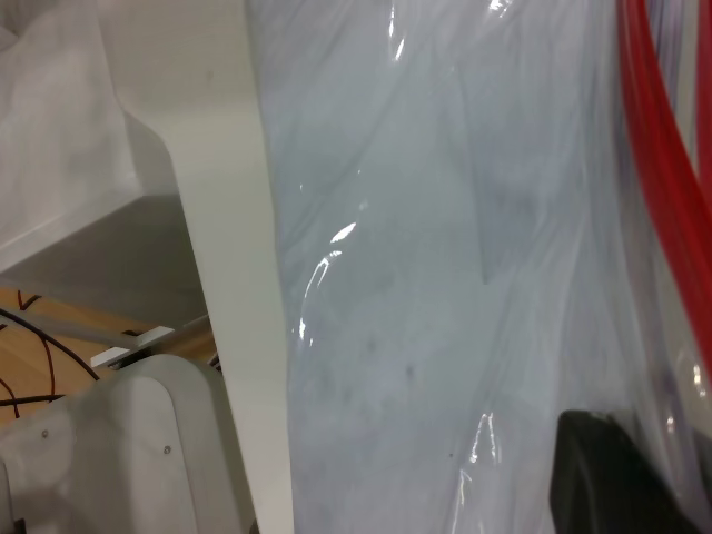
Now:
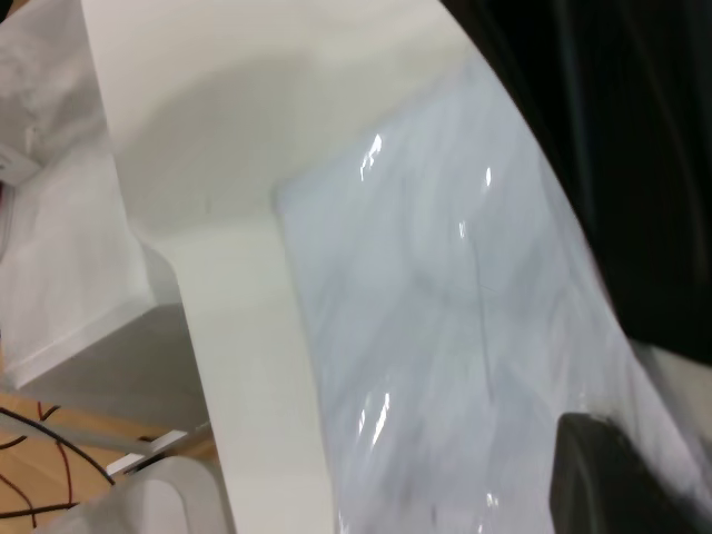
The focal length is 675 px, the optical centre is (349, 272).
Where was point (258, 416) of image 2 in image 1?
[263, 320]
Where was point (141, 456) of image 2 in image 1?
[126, 350]
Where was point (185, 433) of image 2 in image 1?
[172, 329]
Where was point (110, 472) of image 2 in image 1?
[94, 365]
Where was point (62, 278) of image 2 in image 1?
[42, 161]
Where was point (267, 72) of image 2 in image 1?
out of view
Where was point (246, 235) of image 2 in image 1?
[253, 113]
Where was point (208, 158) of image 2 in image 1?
[209, 20]
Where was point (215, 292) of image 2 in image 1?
[215, 178]
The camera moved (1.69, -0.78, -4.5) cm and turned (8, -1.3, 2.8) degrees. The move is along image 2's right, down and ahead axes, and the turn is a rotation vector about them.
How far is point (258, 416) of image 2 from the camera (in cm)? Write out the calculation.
In image 1: (263, 320)
Lens distortion: small
Corrected for the turn = (263, 320) rotated by (-8, 1.3, -2.8) degrees = (282, 420)
Disparity in x = 282 − 258 = 24 px
Pixels from centre = 282 − 349 = -67 px
Depth = (focal length × move right − pixels from centre × move ahead) / disparity = (675 × 1.69 − (-67) × (-4.5)) / 24 = (1140.75 − 301.5) / 24 = 839.25 / 24 = 35.0 cm
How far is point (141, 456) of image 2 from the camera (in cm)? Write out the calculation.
In image 1: (126, 350)
Lens distortion: small
Corrected for the turn = (126, 350) rotated by (-8, 1.3, -2.8) degrees = (143, 458)
Disparity in x = 143 − 141 = 2 px, too small to triangulate
Estimated depth ≈ 117.9 cm
